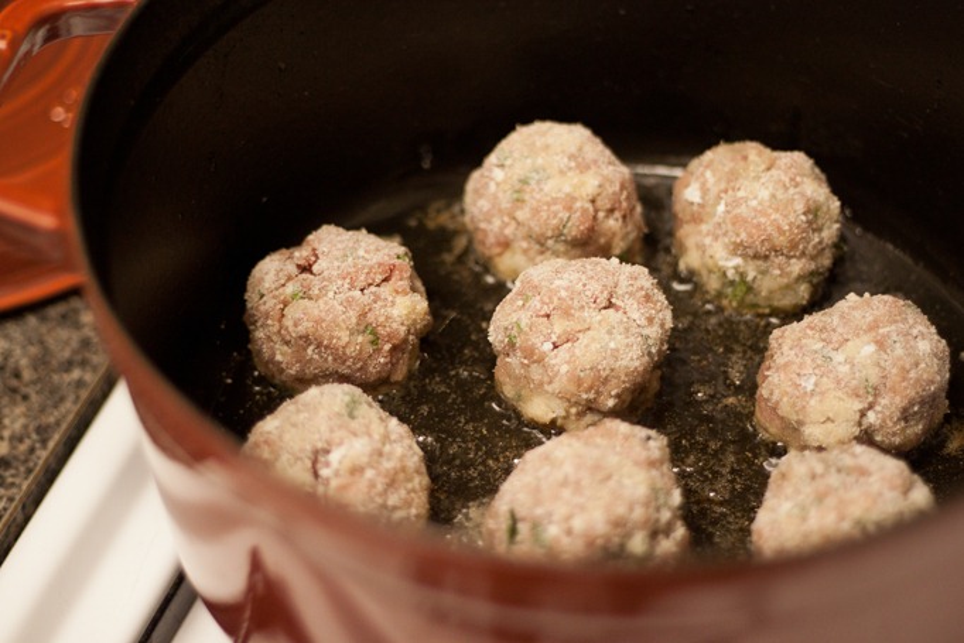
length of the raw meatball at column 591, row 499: 43 mm.
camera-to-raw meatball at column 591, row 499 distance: 358 mm.
